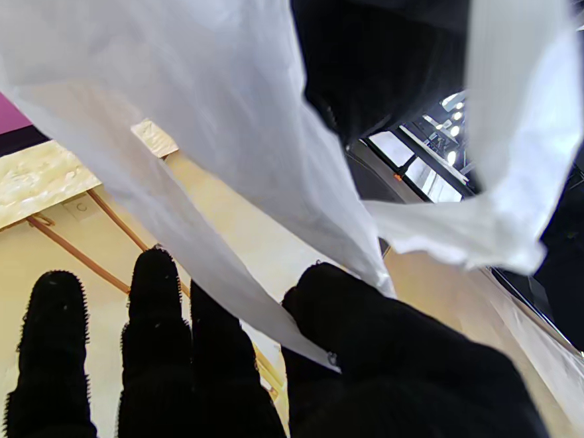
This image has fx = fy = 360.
depth from camera for point (343,228)
Answer: approximately 9.0 cm
Which one is less deep in the scene, point (1,211) or point (54,256)?
Answer: point (1,211)
I'd like to know how much farther point (4,403) is than point (242,153) from where the camera is.
Answer: approximately 24.1 cm
Please report the distance between the lens and point (29,277).
Answer: approximately 41.7 cm
please estimate depth for point (277,126)
Answer: approximately 8.5 cm
How far is point (1,211) to point (277,126)?
Answer: approximately 44.7 cm
What's the 3D distance point (54,256) to point (242,153)?
Answer: approximately 47.8 cm
